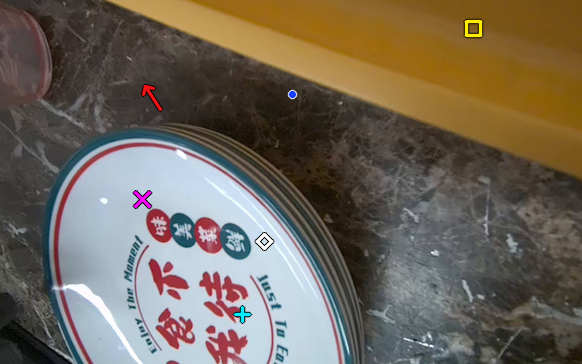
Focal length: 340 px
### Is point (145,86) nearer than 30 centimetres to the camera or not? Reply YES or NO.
YES.

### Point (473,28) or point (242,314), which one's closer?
Comparing point (242,314) with point (473,28), the nearer to the camera is point (473,28).

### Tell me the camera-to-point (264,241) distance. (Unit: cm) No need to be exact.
From the lens, point (264,241) is about 16 centimetres away.

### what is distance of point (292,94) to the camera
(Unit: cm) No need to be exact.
The camera is separated from point (292,94) by 17 centimetres.

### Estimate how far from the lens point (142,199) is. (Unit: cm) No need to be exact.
The camera is separated from point (142,199) by 18 centimetres.

